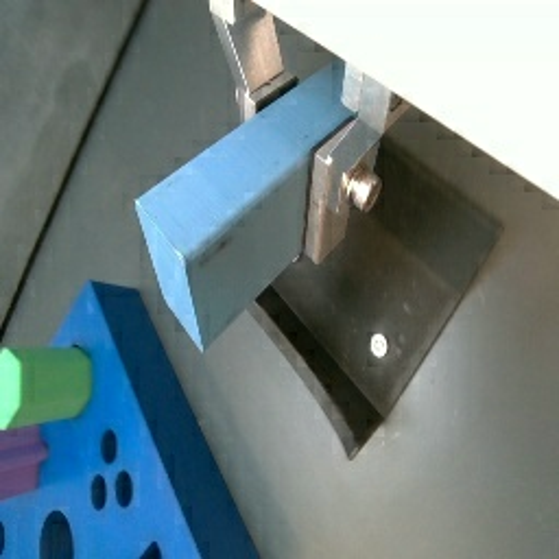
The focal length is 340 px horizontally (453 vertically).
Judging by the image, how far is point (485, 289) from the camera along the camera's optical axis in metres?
0.196

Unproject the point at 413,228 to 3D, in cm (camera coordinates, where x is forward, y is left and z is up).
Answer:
(20.1, -8.3, 2.4)

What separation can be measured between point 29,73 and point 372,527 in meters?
0.435

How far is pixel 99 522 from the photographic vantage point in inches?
9.66

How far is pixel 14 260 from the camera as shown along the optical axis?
0.393 meters

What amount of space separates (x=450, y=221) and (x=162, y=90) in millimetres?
280

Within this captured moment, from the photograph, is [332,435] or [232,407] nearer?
[332,435]

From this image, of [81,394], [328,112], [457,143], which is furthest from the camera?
[81,394]

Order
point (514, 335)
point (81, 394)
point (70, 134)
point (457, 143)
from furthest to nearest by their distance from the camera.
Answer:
point (70, 134) > point (81, 394) > point (457, 143) > point (514, 335)

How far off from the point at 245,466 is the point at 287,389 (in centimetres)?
5.5

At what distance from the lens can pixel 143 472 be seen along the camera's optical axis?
0.760 feet

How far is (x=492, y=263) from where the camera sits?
7.70 inches

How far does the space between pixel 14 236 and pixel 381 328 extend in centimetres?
40.6

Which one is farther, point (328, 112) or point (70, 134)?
point (70, 134)

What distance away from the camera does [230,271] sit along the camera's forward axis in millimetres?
119

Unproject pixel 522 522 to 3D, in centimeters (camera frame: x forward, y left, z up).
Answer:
(17.8, -13.1, -9.5)

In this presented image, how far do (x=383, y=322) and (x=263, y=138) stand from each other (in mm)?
126

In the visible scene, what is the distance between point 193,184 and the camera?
11.5 cm

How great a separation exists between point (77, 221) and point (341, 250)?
30.0cm

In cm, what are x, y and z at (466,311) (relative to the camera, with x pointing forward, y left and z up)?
(19.9, -11.3, -1.3)

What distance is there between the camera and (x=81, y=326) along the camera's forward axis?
27.6 cm

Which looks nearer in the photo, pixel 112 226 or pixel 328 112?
pixel 328 112

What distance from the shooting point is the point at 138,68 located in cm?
35.3
